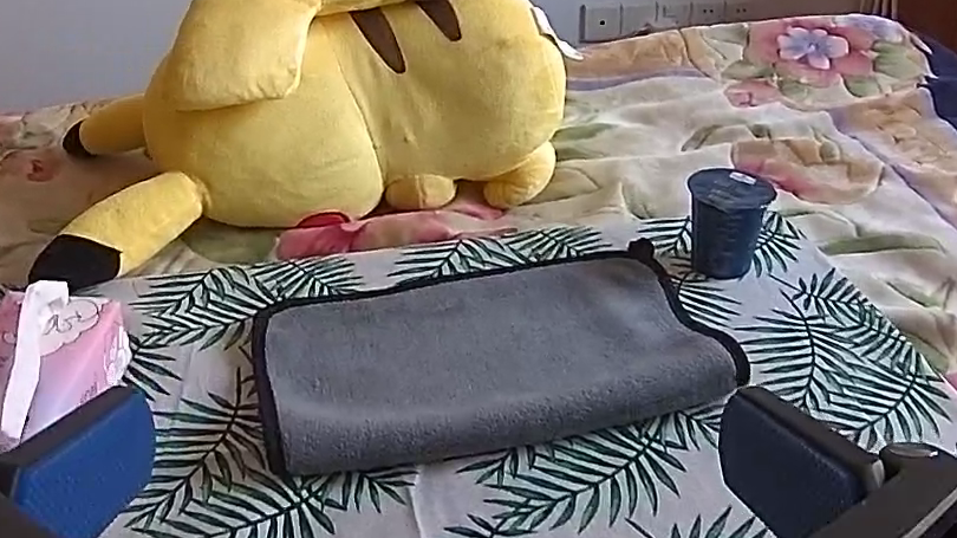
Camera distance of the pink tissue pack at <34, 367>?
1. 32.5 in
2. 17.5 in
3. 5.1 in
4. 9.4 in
2.
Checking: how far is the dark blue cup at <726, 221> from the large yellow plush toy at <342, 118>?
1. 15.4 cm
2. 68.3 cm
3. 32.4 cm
3.
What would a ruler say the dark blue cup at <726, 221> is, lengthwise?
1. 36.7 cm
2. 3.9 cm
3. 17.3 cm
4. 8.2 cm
4.
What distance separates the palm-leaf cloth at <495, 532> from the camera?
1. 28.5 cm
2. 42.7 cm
2.
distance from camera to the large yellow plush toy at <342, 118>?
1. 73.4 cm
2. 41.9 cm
1.
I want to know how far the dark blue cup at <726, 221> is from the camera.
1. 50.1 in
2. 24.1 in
2.
